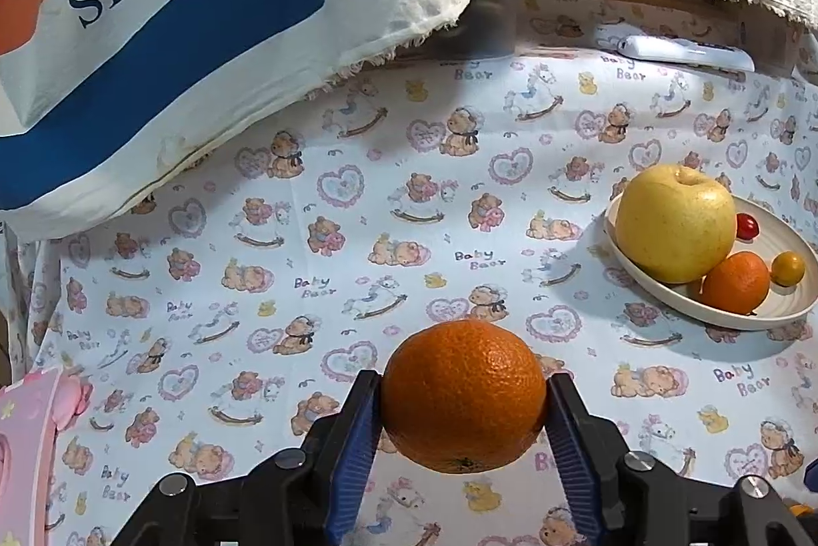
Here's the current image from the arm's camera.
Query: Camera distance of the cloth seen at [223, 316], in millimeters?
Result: 289
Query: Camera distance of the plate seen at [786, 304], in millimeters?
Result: 240
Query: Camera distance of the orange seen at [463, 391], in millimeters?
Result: 99
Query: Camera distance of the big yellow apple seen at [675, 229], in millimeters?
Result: 226
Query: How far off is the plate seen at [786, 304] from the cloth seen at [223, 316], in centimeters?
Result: 44.3
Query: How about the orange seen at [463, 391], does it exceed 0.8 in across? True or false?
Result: true
